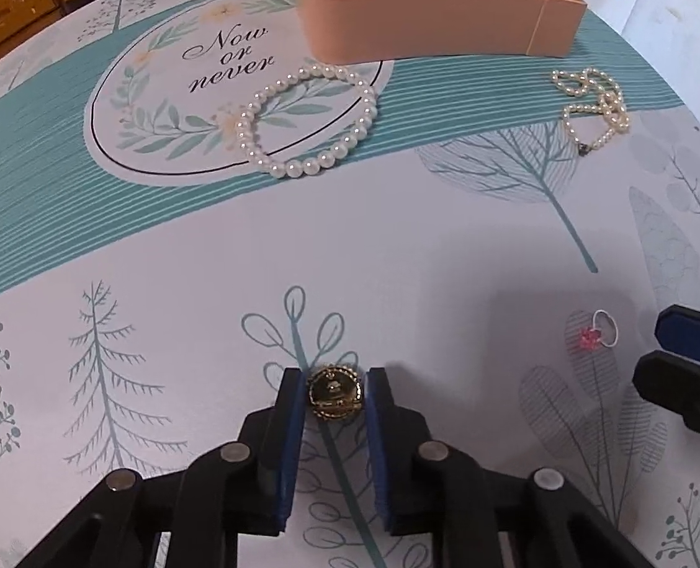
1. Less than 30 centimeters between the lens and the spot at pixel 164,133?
Yes.
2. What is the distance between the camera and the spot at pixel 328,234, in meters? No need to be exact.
0.15
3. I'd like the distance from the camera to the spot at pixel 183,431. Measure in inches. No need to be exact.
5
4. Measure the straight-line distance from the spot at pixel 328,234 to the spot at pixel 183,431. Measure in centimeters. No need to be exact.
10
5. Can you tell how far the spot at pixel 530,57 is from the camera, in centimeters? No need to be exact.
20
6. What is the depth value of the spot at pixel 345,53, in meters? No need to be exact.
0.18
